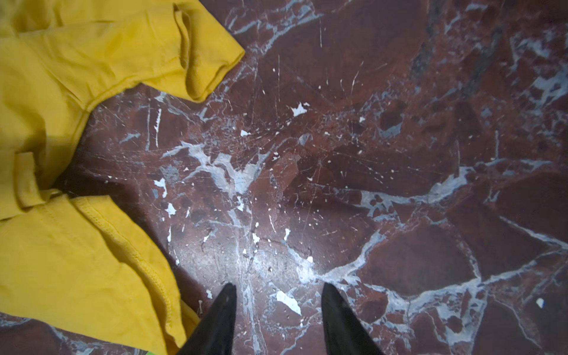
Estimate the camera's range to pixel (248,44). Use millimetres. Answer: Depth: 168mm.
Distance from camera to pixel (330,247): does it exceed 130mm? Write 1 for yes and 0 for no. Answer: 1
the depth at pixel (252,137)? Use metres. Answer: Looks like 0.173m.
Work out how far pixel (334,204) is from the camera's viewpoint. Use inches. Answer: 6.7in.
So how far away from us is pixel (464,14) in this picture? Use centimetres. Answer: That's 15.2cm.
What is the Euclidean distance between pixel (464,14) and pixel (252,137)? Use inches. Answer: Around 7.3in.
